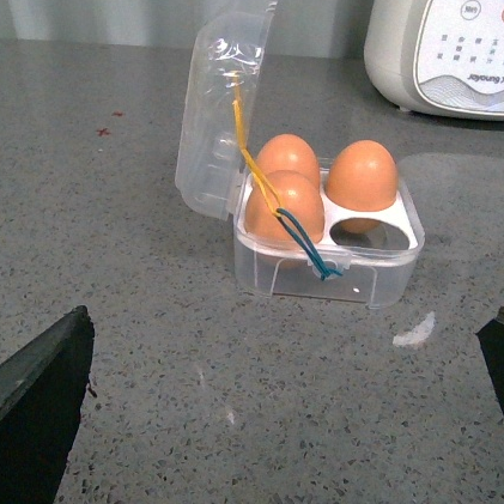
Tell me which way, left or right, the TCP should go for the box located at (x=341, y=277).
right

Question for the scene: gripper goes 0.052 meters ahead in its facing direction — is the box located at (x=341, y=277) still beyond it? True or false?
true

